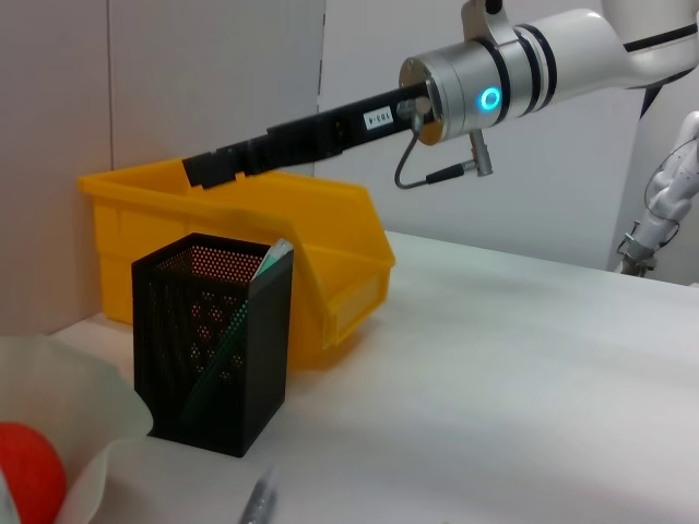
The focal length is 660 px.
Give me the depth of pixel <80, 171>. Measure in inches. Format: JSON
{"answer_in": 20.5}
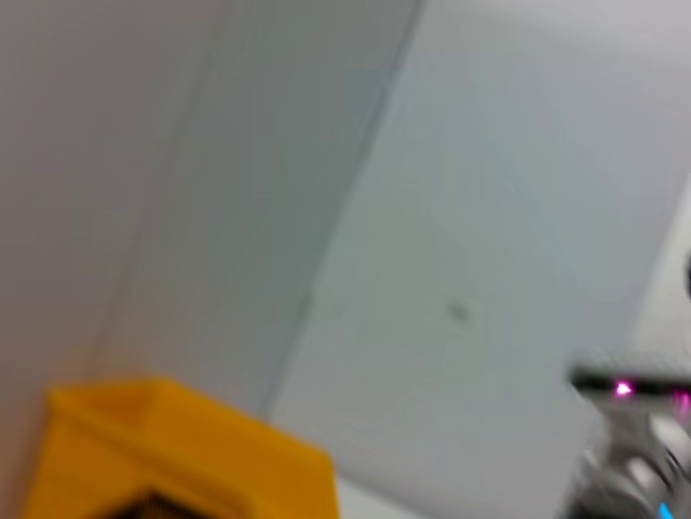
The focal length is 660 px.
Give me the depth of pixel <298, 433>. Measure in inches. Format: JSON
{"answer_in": 35.6}
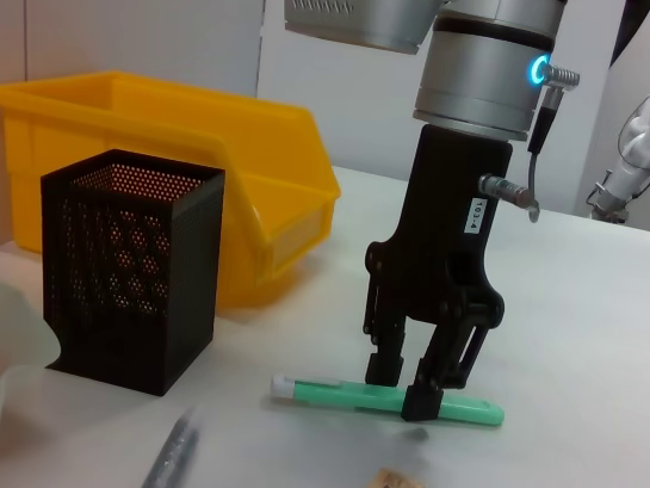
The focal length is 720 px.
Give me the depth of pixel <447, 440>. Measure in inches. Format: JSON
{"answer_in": 15.1}
